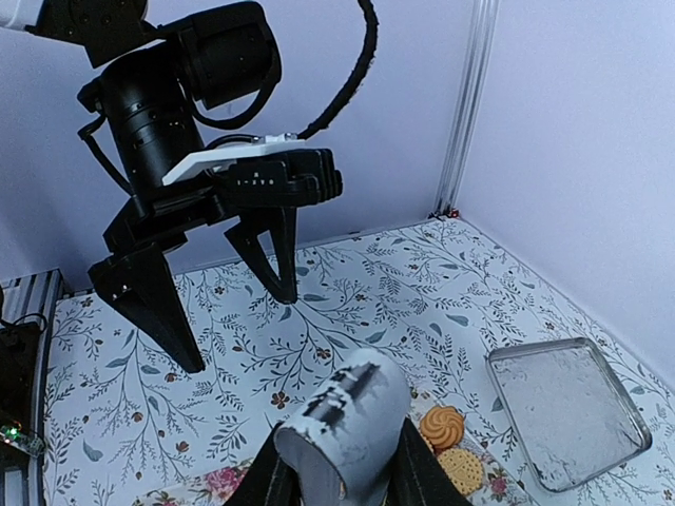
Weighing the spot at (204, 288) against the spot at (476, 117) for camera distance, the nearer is the spot at (204, 288).
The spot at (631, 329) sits 41.3 cm from the camera.
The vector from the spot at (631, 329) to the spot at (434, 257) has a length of 34.5 cm.
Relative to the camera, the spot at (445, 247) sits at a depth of 58.6 cm.
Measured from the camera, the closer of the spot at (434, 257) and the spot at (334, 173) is the spot at (334, 173).
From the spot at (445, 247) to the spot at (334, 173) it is 46.0 cm.
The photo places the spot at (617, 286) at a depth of 43.1 cm.
